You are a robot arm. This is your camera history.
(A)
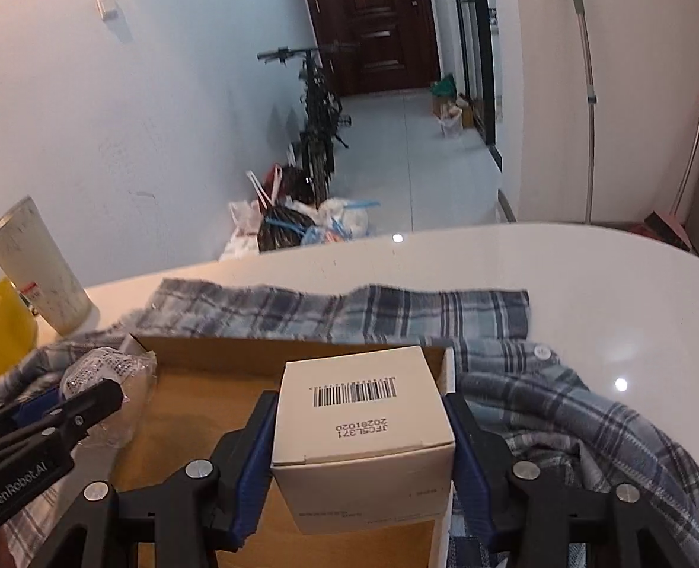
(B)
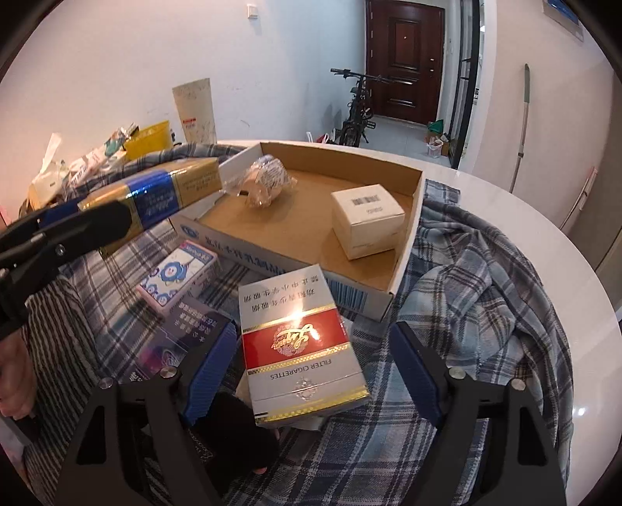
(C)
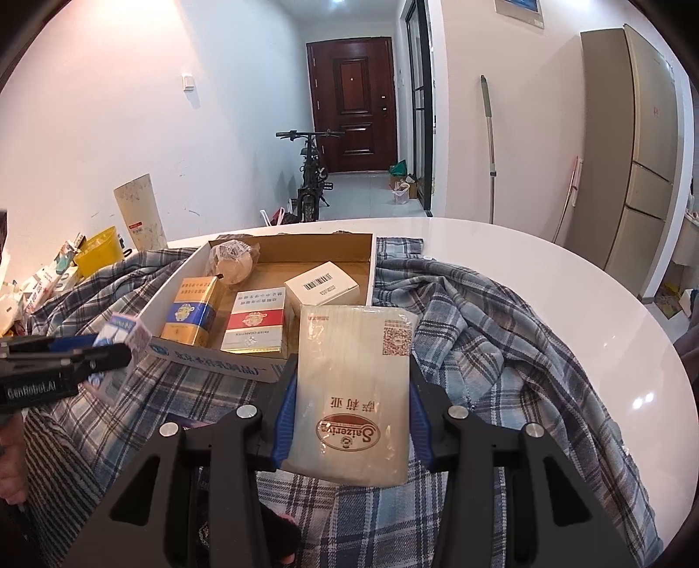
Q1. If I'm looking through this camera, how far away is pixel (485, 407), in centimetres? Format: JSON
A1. {"answer_cm": 16.4}

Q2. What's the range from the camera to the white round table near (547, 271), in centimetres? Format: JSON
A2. {"answer_cm": 31.6}

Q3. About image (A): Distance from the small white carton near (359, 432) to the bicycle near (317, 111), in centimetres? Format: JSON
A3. {"answer_cm": 230.7}

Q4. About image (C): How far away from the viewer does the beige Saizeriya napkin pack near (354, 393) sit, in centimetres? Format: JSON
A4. {"answer_cm": 9.6}

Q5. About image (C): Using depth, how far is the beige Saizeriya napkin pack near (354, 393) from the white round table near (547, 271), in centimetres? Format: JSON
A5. {"answer_cm": 37.0}

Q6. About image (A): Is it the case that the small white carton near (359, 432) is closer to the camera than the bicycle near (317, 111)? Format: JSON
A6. {"answer": true}

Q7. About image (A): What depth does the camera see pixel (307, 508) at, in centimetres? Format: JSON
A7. {"answer_cm": 9.5}

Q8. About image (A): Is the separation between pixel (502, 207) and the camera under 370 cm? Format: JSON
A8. {"answer": true}

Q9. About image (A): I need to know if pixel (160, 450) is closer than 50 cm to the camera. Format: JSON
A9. {"answer": true}

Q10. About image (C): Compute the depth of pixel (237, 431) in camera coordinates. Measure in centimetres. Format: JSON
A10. {"answer_cm": 6.6}

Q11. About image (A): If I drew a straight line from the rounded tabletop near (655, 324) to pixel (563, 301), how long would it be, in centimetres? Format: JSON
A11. {"answer_cm": 8.8}

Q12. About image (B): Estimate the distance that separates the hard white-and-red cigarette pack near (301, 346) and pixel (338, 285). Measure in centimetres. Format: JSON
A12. {"answer_cm": 6.0}

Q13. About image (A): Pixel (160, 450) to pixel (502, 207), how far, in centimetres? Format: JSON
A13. {"answer_cm": 172.3}

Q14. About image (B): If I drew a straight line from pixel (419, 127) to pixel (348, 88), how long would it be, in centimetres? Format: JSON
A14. {"answer_cm": 137.4}

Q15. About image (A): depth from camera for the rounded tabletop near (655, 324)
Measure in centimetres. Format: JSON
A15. {"answer_cm": 21.8}

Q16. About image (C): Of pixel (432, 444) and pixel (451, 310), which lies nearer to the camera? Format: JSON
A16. {"answer": "pixel (432, 444)"}

